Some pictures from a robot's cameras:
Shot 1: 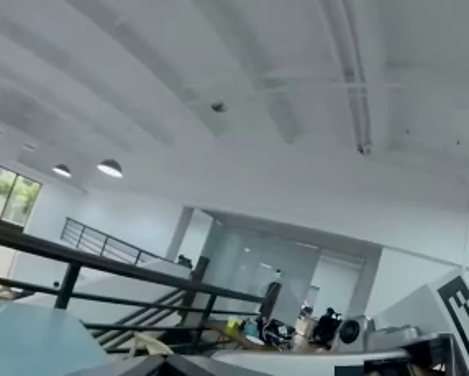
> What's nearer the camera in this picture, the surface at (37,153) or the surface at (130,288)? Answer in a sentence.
I'd say the surface at (130,288).
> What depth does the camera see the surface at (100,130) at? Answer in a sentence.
I'd estimate 5.81 m.
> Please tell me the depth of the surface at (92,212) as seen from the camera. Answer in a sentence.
The surface at (92,212) sits about 5.94 m away.
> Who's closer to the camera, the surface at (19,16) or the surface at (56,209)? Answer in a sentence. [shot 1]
It's the surface at (19,16).
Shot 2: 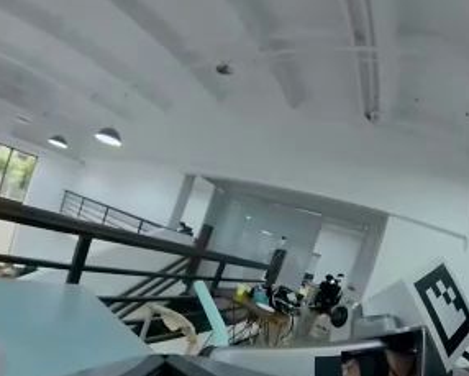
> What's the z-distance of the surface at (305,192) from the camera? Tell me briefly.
Estimated at 3.86 m.
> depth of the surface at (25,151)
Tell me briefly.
Somewhere near 5.92 m.
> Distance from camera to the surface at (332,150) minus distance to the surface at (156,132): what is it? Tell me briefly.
Looks like -1.89 m.
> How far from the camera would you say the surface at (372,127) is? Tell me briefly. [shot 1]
3.19 m.
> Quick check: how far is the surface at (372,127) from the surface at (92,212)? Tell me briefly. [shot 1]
Looks like 6.38 m.
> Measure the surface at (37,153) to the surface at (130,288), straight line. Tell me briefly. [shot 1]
About 5.64 m, straight-line.
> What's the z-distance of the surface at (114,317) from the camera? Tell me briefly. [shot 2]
Roughly 0.75 m.
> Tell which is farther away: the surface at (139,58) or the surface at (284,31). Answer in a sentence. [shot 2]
The surface at (139,58) is further.
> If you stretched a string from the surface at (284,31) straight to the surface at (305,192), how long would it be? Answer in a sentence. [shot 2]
That's roughly 2.20 m.
